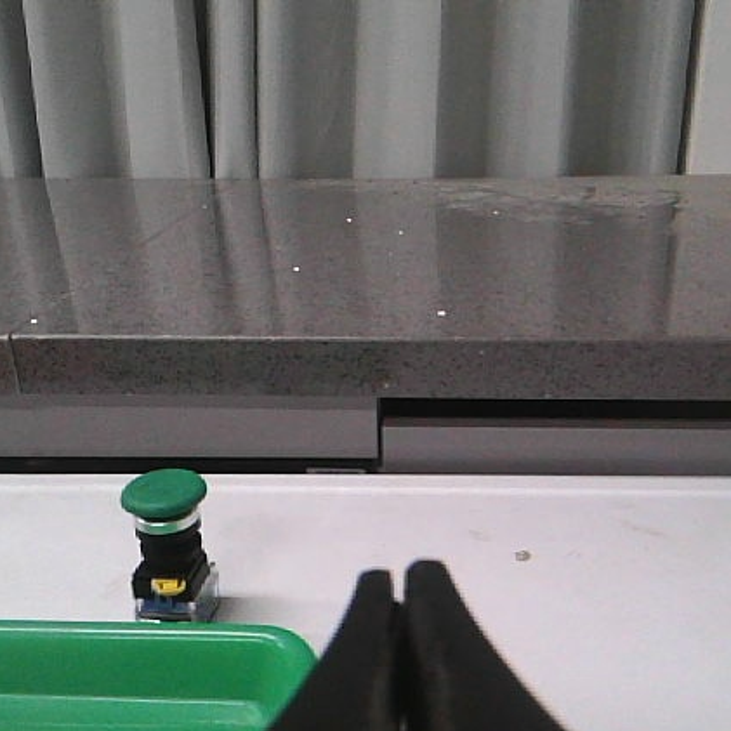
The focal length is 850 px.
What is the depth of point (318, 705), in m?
0.08
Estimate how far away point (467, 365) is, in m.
0.52
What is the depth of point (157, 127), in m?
1.00
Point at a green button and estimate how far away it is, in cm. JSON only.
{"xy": [165, 493], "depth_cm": 38.9}
